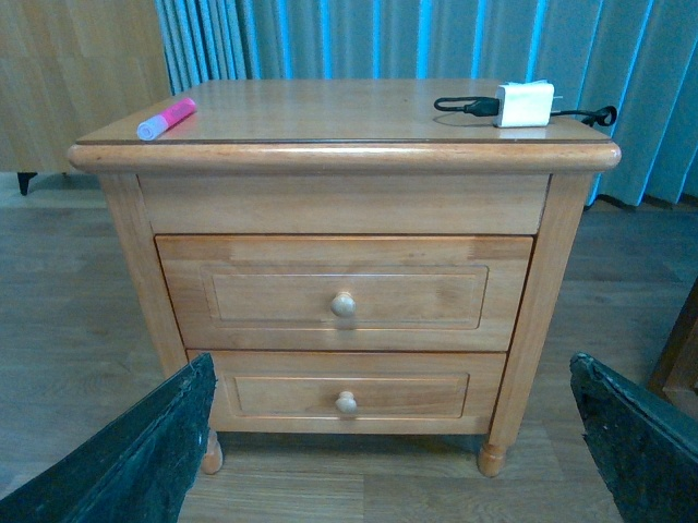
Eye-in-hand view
Query: Which way should the end effector shift to line up with the white charger near (525, 105), left or right?
A) left
B) right
Result: B) right
Query: How far forward is the white charger near (525, 105), measured from the fingertips along where the gripper points?
A) 17.0 cm
B) 35.0 cm
C) 4.0 cm
D) 8.3 cm
Result: B) 35.0 cm
